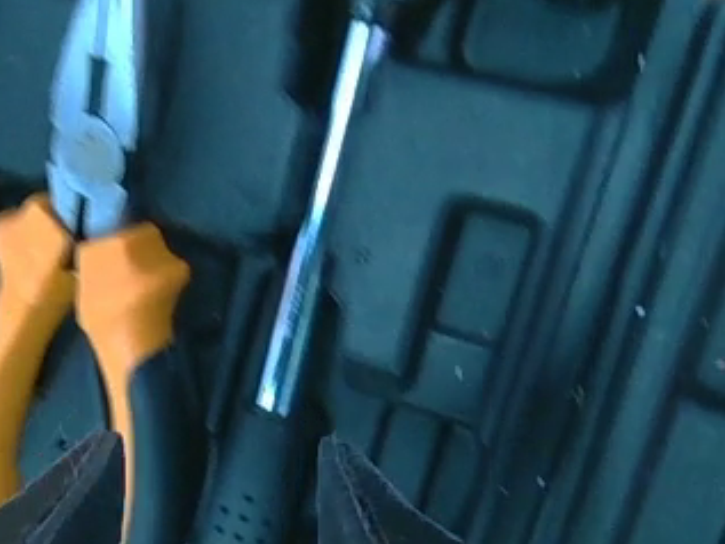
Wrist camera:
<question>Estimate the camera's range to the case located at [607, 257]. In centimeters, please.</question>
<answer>14.7 cm</answer>
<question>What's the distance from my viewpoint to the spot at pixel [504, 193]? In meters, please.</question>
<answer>0.155 m</answer>
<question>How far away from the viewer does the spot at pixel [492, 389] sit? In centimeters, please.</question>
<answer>15.8 cm</answer>
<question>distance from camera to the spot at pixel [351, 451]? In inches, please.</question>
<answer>5.4 in</answer>
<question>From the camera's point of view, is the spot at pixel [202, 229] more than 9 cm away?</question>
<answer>Yes</answer>
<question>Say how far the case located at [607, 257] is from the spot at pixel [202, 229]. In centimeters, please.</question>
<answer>7.5 cm</answer>
